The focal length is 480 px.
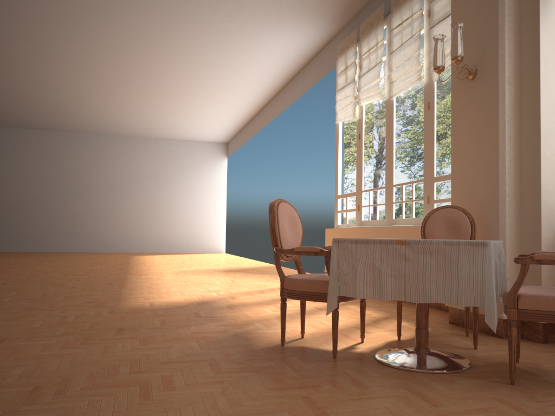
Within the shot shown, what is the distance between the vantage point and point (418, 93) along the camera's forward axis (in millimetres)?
5330

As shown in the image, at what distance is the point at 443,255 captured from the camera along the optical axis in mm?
2289

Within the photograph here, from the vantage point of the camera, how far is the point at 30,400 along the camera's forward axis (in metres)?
1.96

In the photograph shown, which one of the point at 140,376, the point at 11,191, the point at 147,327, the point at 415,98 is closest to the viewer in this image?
the point at 140,376

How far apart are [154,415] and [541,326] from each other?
8.51 feet

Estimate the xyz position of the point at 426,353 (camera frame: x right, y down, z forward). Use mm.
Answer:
(810, 763, 2615)

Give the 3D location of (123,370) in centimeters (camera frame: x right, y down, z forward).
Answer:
(-77, 78, 241)

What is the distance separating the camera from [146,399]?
6.52ft

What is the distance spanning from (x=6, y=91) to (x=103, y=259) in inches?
182

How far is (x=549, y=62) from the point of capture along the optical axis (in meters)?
3.27

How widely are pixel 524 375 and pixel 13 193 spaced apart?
1634 cm

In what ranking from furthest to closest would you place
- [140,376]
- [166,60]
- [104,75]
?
[104,75], [166,60], [140,376]

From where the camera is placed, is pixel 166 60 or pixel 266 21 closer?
pixel 266 21

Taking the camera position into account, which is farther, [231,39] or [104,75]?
[104,75]

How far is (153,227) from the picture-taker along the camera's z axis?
1663 cm

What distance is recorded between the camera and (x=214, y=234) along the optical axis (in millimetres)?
17214

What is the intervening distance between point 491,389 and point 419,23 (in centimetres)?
423

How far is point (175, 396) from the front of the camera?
2.04 metres

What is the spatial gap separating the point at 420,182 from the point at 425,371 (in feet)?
10.2

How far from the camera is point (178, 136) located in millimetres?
16495

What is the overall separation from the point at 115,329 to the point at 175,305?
1.16 metres

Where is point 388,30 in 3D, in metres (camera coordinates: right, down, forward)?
(1.39, -2.29, 5.99)

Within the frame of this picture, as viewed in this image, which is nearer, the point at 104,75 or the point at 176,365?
the point at 176,365
